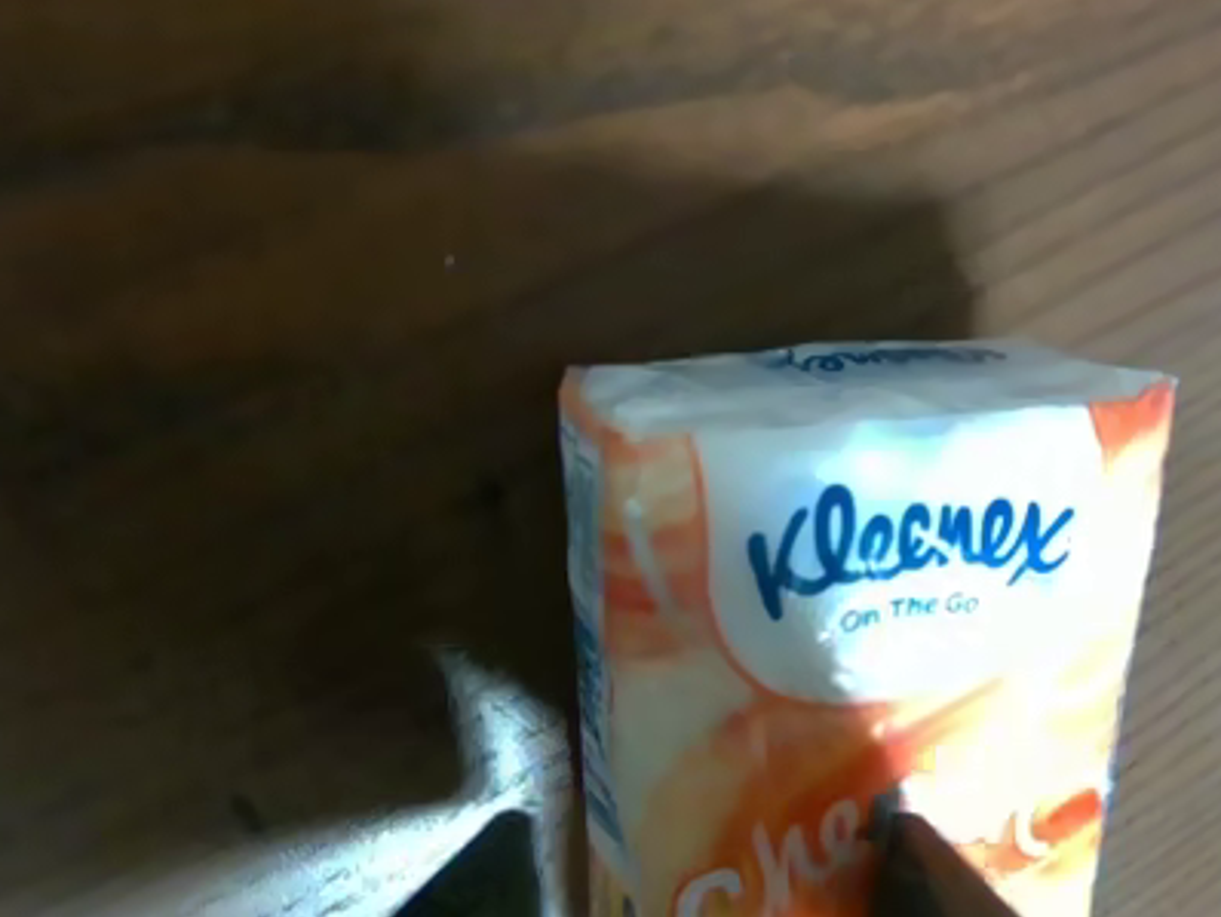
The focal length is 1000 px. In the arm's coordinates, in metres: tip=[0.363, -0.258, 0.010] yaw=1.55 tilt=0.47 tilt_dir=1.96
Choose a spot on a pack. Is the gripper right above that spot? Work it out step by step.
Pack: at (863, 697)
Where the gripper would land: (688, 865)
Offset right in the picture: about 0.009 m
Offset up in the picture: about 0.022 m
Picture right, in the arm's axes = (cos(yaw), sin(yaw)) = (cos(1.55), sin(1.55)) = (0.021, 1.000)
Picture up, in the arm's axes = (-sin(yaw), cos(yaw)) = (-1.000, 0.021)
Move = offset right * picture right + offset up * picture up = 0.009 * (0.021, 1.000) + 0.022 * (-1.000, 0.021) = (-0.022, 0.009) m
Goal = tip + move = (0.363, -0.258) + (-0.022, 0.009) = (0.341, -0.249) m
Length of the move = sqrt((-0.022)^2 + 0.009^2) = 0.024 m
Lined up (within 0.02 m)? 0.024 >= 0.02, so no
